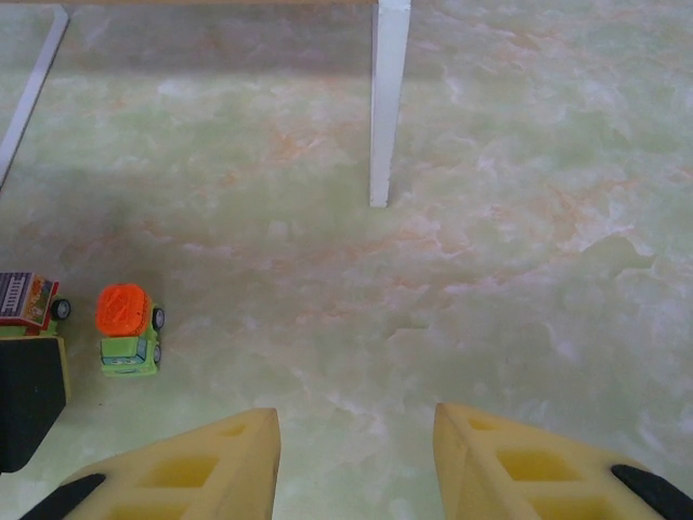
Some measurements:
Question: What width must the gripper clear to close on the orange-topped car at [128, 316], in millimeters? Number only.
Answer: 35

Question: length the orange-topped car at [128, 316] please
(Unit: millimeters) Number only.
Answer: 54

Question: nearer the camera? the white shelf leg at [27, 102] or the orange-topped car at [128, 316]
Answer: orange-topped car

